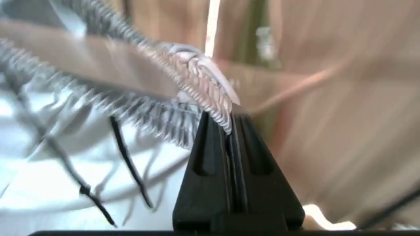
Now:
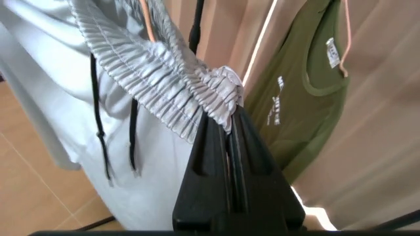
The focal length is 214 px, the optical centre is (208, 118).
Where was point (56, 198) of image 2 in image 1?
out of view
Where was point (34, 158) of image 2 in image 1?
out of view
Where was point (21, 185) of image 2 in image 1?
out of view
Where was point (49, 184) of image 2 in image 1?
out of view
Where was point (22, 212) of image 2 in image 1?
out of view
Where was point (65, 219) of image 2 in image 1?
out of view
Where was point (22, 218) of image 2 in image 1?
out of view
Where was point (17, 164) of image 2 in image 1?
out of view
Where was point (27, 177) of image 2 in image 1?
out of view
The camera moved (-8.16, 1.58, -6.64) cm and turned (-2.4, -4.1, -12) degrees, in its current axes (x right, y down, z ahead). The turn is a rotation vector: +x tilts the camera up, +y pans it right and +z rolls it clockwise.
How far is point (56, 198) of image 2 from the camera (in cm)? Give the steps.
Same point in image 1: out of view, so can't triangulate
Depth ~ 99.7 cm
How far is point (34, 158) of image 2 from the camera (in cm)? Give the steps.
Same point in image 1: out of view, so can't triangulate
Depth ~ 109.7 cm
